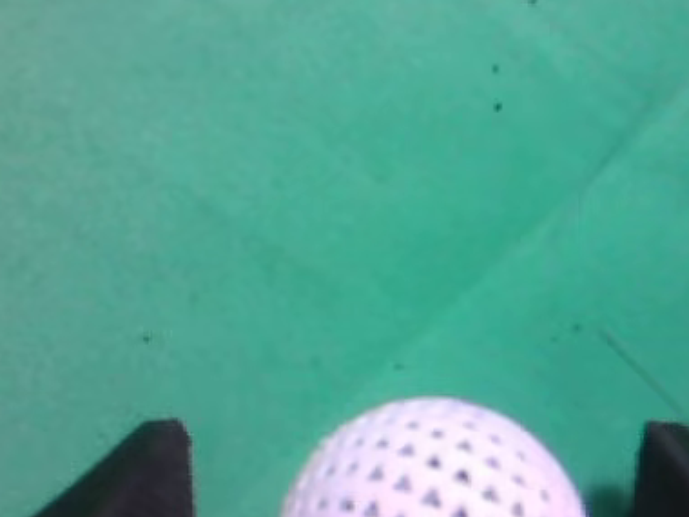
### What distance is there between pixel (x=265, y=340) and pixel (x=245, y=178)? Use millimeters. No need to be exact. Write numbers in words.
twenty-four millimetres

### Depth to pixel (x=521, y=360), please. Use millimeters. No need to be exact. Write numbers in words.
one hundred thirty-four millimetres

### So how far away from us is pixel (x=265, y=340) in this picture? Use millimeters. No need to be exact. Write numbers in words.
one hundred thirty-two millimetres

